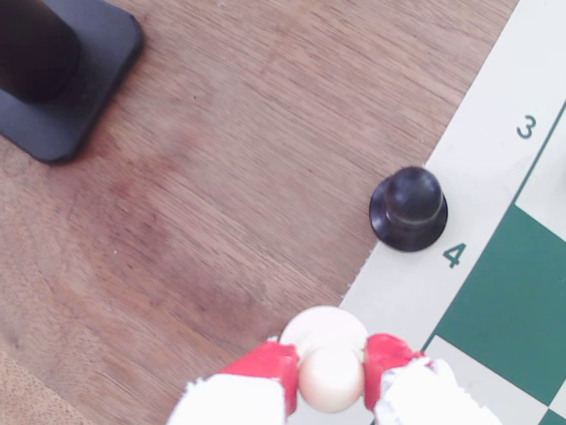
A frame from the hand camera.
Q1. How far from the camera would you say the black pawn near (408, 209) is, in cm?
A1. 12.2 centimetres

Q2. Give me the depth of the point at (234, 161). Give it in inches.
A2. 6.1 inches

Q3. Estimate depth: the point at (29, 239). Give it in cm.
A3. 16.0 centimetres

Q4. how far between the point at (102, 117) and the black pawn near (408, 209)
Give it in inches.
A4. 3.3 inches

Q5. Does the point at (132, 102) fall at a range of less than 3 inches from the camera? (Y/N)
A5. N

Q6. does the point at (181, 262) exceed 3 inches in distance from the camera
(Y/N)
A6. Y

